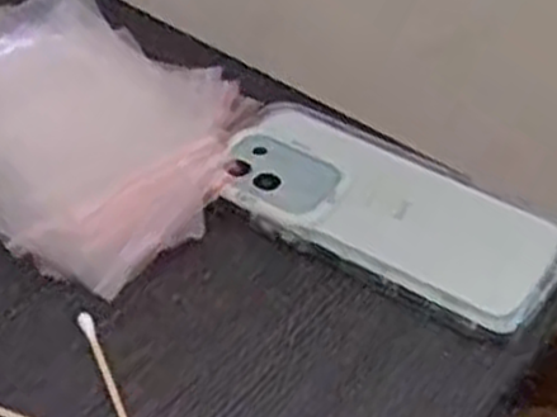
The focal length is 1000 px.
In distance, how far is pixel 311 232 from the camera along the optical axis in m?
0.45

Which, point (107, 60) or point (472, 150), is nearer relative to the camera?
point (107, 60)

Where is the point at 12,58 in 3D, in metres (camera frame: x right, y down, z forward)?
(-0.132, -0.074, 0.500)

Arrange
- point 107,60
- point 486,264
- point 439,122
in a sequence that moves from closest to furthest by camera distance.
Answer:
point 486,264 < point 107,60 < point 439,122

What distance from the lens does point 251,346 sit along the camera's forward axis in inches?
17.79

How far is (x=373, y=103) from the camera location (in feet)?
2.66

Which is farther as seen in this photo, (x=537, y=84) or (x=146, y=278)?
(x=537, y=84)

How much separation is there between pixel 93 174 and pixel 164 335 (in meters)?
0.08

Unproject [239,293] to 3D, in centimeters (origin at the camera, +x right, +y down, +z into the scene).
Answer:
(-1.8, 3.8, 45.9)

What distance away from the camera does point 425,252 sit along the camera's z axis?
44.4cm

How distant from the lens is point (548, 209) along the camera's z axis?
2.659 feet

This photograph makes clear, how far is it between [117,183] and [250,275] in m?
0.07

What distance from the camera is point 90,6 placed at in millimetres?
537

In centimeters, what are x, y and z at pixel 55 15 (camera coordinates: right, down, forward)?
(-11.7, -10.1, 52.6)

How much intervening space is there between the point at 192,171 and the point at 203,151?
0.01 meters

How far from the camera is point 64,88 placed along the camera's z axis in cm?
49.9

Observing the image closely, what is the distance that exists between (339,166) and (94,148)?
11.6 cm

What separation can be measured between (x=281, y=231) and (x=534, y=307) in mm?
117

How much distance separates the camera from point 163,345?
459 millimetres

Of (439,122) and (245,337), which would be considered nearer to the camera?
(245,337)

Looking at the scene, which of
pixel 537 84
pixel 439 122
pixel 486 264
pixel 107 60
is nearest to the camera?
pixel 486 264

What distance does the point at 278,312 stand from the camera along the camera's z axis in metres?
0.45
